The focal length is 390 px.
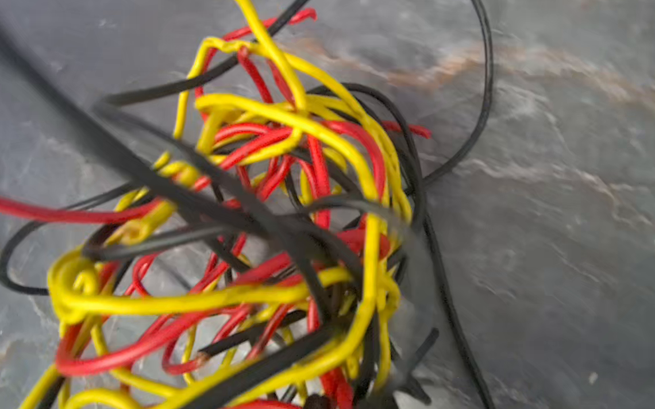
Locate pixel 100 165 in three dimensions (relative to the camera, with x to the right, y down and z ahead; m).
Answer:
(-0.114, -0.019, 0.202)

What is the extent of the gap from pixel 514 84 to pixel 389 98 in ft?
0.147

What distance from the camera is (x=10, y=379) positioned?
218 mm

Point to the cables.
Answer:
[268,251]

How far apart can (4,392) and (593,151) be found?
298 mm

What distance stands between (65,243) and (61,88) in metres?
0.084

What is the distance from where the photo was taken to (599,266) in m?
0.117

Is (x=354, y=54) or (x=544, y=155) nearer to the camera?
(x=544, y=155)

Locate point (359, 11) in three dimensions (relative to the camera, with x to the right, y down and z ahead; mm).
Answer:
(14, -75, 158)

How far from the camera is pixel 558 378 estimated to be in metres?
0.118

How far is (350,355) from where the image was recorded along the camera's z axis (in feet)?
0.269

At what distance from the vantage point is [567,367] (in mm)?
117

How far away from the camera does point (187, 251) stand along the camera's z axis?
0.590 ft

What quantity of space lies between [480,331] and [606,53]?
3.76 inches

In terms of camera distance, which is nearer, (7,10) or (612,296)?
(612,296)

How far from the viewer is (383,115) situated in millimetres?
150

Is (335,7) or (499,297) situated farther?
(335,7)

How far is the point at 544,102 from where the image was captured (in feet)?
0.418
